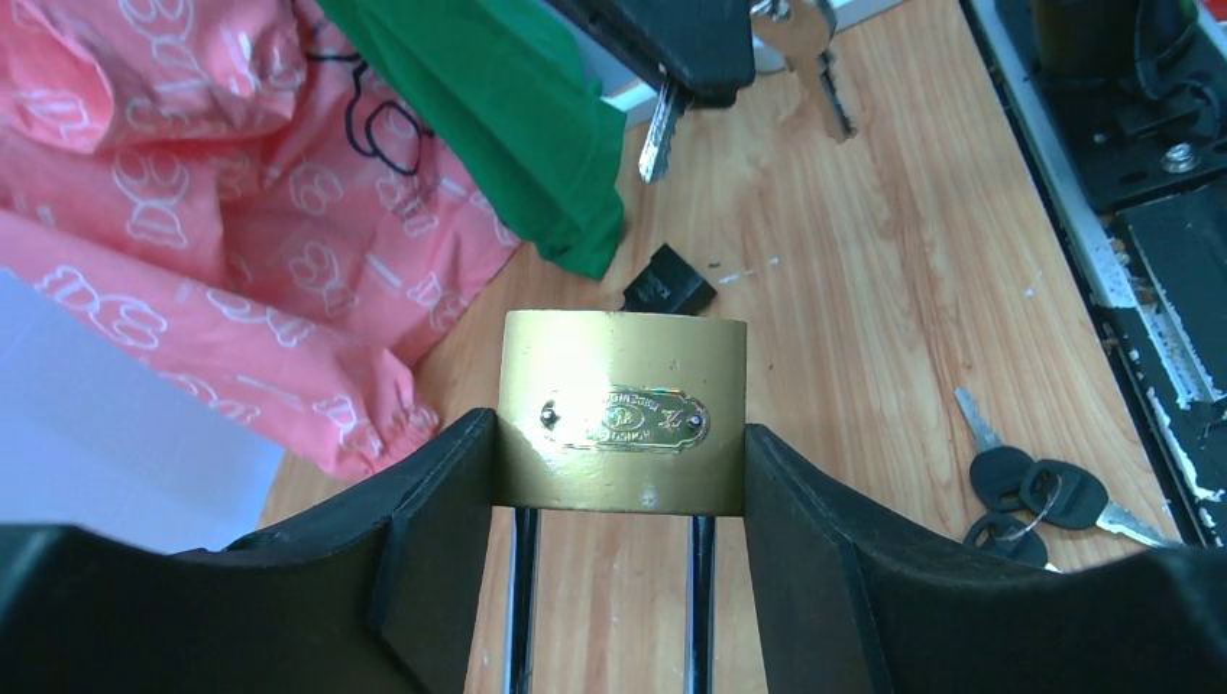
<question>Which side of the key at (1080, 509) would I tap, right or left as seen in the image, to move it closer to the brass lock?</question>
<answer>right</answer>
<question>If a robot told to pick up whichever of the brass lock or the key at (1080, 509) is on the right grabbed the wrong one, which did it grab?</question>
<answer>the brass lock</answer>
<question>Turn the image upside down: which of the key at (1080, 509) or the brass lock would now appear higher?</question>
<answer>the key</answer>
